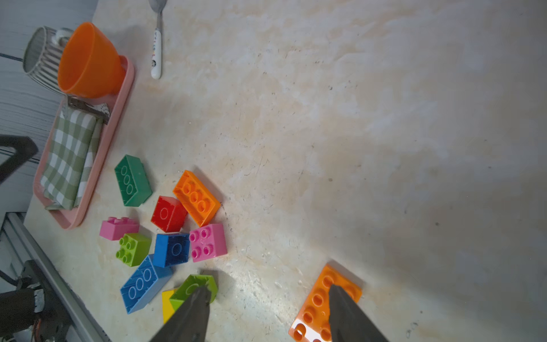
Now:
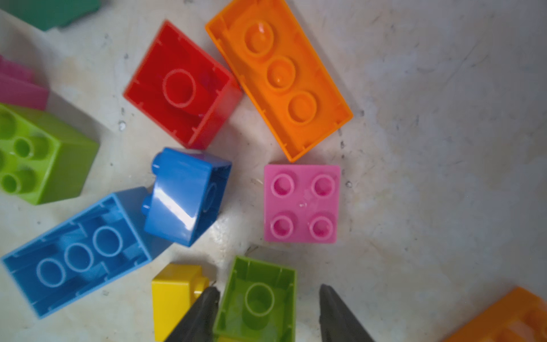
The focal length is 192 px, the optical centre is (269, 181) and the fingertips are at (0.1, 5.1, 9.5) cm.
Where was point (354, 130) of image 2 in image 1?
[228, 206]
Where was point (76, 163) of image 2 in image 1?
[143, 248]
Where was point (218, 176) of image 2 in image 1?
[180, 240]
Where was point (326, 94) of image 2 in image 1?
[211, 197]
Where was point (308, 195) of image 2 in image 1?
[201, 238]
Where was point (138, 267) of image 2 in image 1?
[154, 283]
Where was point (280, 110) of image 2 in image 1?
[197, 208]
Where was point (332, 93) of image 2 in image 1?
[209, 197]
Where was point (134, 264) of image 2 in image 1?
[153, 282]
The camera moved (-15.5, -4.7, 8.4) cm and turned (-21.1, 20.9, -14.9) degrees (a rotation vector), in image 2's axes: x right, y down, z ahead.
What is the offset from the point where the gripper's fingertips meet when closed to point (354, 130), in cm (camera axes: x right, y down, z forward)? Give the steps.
Same point in image 1: (228, 206)
Lens distortion: small
With the camera's turn undone = (228, 206) rotated by (21.1, -20.9, 14.9) degrees = (145, 108)
Parallax in x = 145 - 354 = -209 px
Pixels from centre = 145 - 269 = -124 px
Depth = (focal length * move right - pixels from centre * move ahead) / parallax = (192 * (-15.5) - (-124) * 8.4) / (-209) = (-2976 - (-1041.6)) / (-209) = -1934.4 / (-209) = 9.3 cm
Right of the camera: about 4.1 cm
Down from the camera: about -2.3 cm
From the fingertips = (right, down, depth) - fingertips = (4.1, -2.3, 9.3) - (0.1, 5.1, 9.5) = (4.0, -7.4, -0.2) cm
Between the fingers? no
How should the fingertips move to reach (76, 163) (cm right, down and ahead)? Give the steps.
Same point in image 1: (143, 248)
Lens distortion: small
With the camera's turn undone = (143, 248) rotated by (21.1, -20.9, 14.9) degrees = (2, 128)
Parallax in x = 2 - 76 = -74 px
Pixels from centre = 2 - 269 = -267 px
Depth = (focal length * move right - pixels from centre * move ahead) / parallax = (192 * (-15.5) - (-267) * 8.4) / (-74) = (-2976 - (-2242.8)) / (-74) = -733.2 / (-74) = 9.9 cm
Right of the camera = (x - centre x) * depth / focal length = (76 - 269) * 9.9 / 192 = -10.0 cm
Down from the camera = (y - centre y) * depth / focal length = (163 - 181) * 9.9 / 192 = -0.9 cm
From the fingertips = (right, down, depth) - fingertips = (-10.0, -0.9, 9.9) - (0.1, 5.1, 9.5) = (-10.1, -6.0, 0.4) cm
Between the fingers? no
